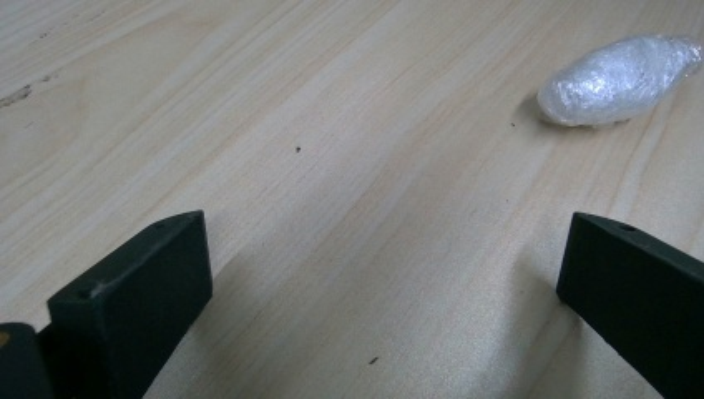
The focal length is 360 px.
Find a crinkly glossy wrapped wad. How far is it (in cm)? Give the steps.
Location: (620, 78)
Edges: (603, 47), (640, 114)
Size in the image = sqrt((640 - 603)^2 + (114 - 47)^2) = 77 px
Real size: about 2.4 cm
Distance = focal length * real size / size in the image = 360 * 2.4 / 77 = 11.2 cm
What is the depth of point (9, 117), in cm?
12.5
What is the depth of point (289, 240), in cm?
10.4
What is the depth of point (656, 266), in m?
0.06
